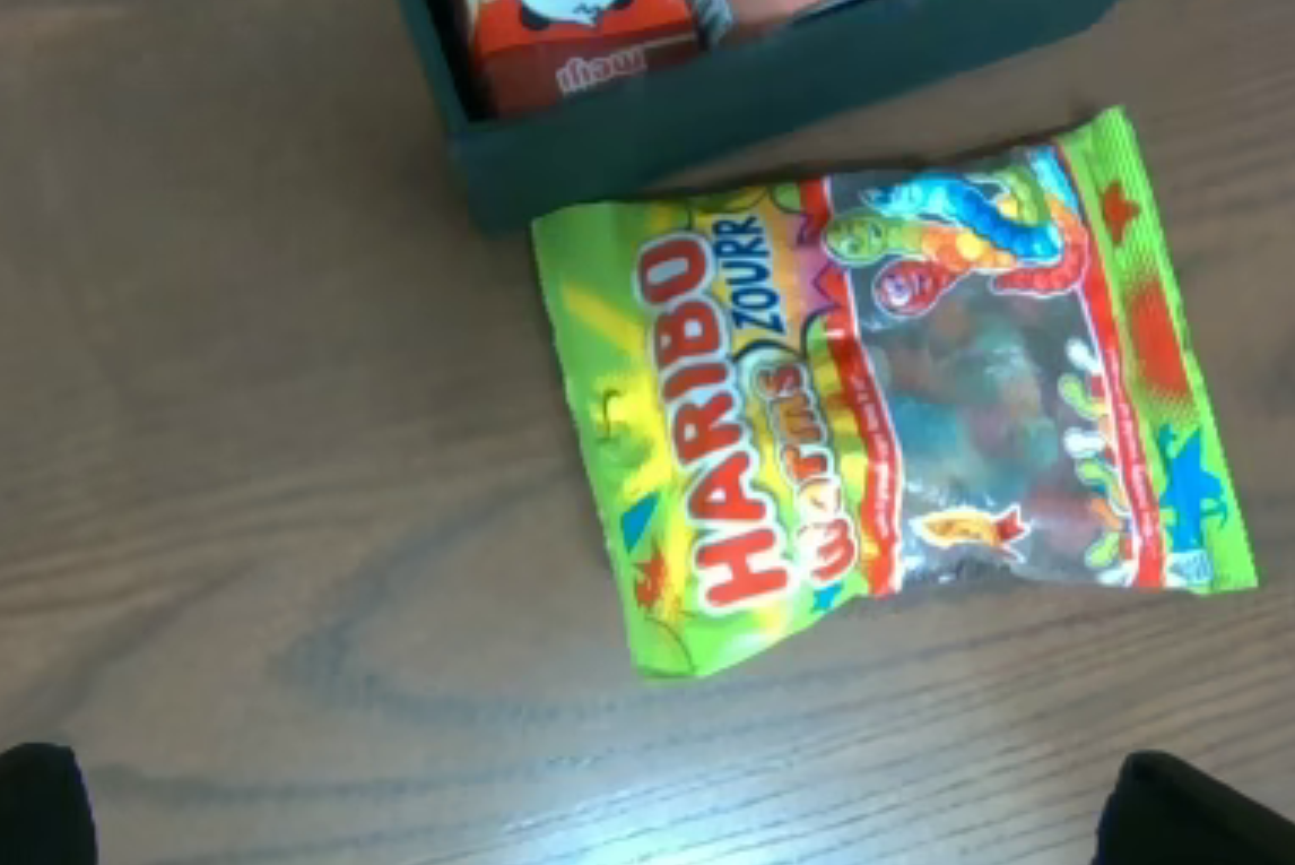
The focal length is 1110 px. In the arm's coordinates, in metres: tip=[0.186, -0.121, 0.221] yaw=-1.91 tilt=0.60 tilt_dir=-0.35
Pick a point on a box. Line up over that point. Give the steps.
Box: at (594, 147)
Going straight down, the gripper lands at: (579, 643)
Gap right in the picture ≈ 0.003 m
Gap up in the picture ≈ 0.134 m
Picture right, in the arm's axes = (cos(yaw), sin(yaw)) = (cos(-1.91), sin(-1.91)) = (-0.333, -0.943)
Picture up, in the arm's axes = (-sin(yaw), cos(yaw)) = (0.943, -0.333)
Move = gap right × picture right + gap up × picture up = 0.003 × (-0.333, -0.943) + 0.134 × (0.943, -0.333) = (0.125, -0.047) m
New position = tip + move = (0.186, -0.121) + (0.125, -0.047) = (0.311, -0.168) m
Length of the move = √(0.125² + (-0.047)²) = 0.134 m
Lined up already (within 0.02 m)? 0.134 ≥ 0.02, so no
